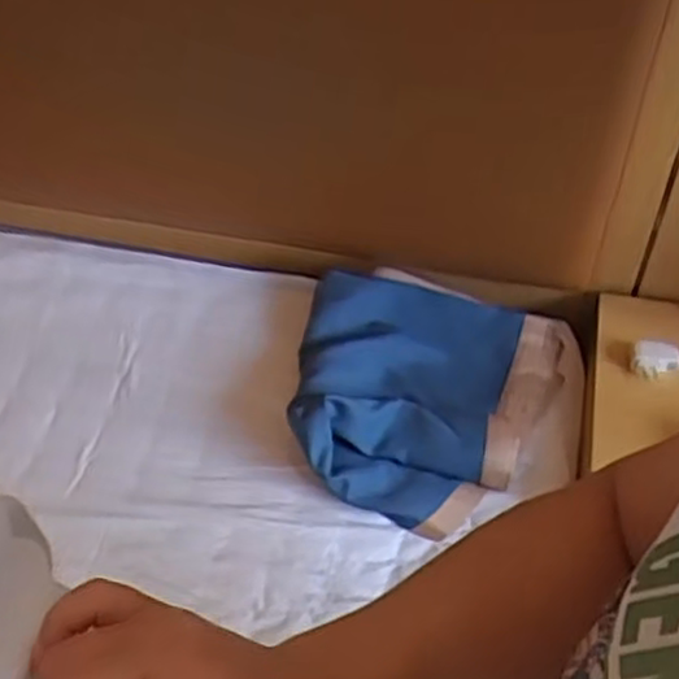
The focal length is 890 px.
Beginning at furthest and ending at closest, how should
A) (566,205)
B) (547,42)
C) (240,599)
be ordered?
(566,205), (240,599), (547,42)

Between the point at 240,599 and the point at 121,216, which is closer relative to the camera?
the point at 240,599

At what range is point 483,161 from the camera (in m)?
1.006

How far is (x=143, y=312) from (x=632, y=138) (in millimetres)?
642

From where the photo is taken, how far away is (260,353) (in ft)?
3.786

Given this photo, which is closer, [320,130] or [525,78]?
[525,78]

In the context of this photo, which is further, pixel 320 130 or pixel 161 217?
pixel 161 217

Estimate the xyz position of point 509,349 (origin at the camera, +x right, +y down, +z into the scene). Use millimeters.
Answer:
(208, 13, 1073)

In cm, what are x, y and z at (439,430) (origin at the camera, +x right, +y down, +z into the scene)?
(11.6, 10.5, 101.8)

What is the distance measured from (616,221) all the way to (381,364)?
1.156 feet

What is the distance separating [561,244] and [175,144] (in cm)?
49.1

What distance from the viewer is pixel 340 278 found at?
1.135 m

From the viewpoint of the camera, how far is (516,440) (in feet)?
3.403

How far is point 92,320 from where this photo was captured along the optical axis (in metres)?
1.186

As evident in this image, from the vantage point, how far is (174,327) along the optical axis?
116.1 cm

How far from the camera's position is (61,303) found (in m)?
1.209

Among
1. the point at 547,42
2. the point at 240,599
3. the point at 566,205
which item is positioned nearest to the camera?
the point at 547,42

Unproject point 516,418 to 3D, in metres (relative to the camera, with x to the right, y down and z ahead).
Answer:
(0.212, 0.095, 1.048)

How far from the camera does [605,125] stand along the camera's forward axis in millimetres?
977

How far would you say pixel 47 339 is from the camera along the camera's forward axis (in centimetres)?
117.7

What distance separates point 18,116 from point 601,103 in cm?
66.4

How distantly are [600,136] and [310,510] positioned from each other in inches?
21.10
